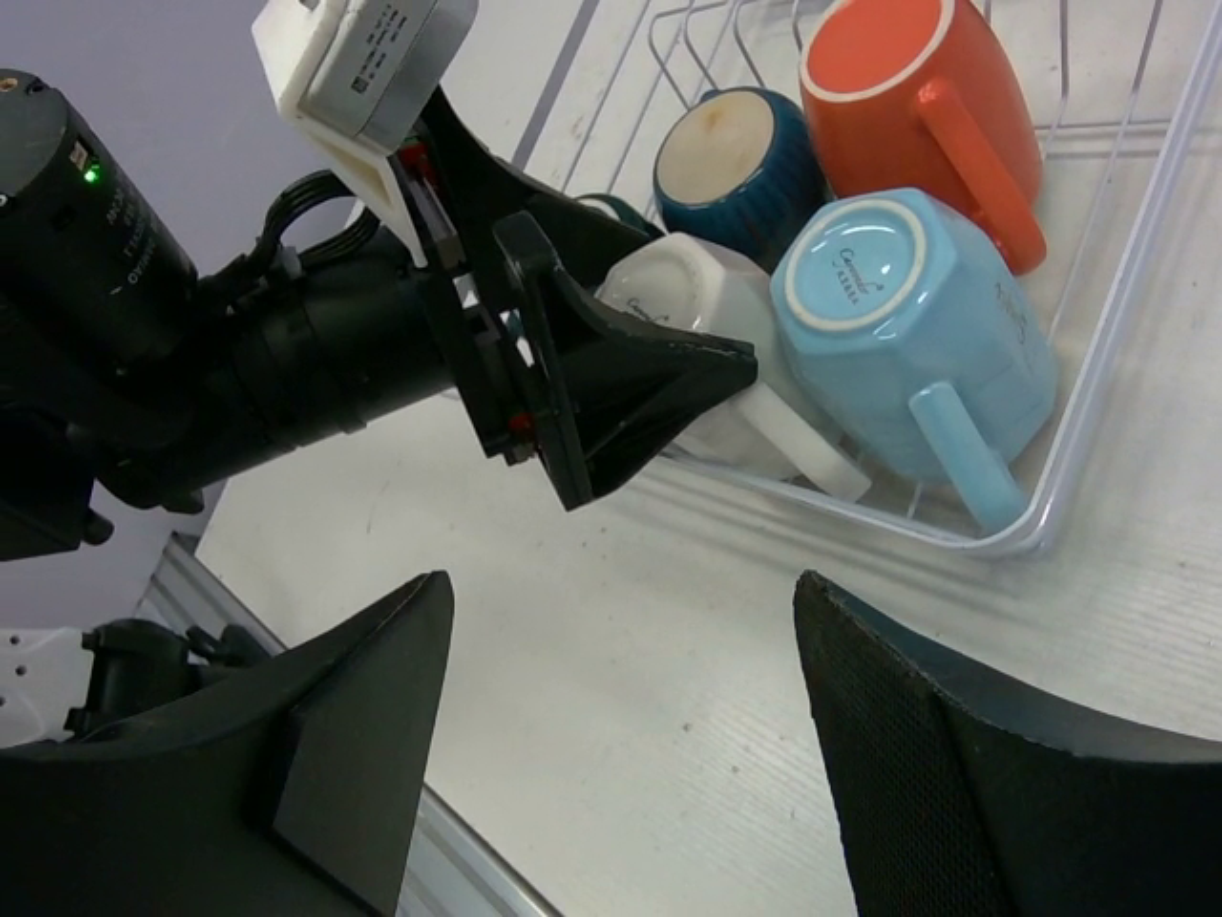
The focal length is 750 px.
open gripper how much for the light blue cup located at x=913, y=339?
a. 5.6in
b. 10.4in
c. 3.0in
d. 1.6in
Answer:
c. 3.0in
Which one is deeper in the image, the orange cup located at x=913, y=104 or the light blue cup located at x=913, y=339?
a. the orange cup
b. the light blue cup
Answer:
a. the orange cup
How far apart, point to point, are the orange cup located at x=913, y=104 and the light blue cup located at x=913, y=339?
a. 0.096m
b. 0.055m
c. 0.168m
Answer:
a. 0.096m
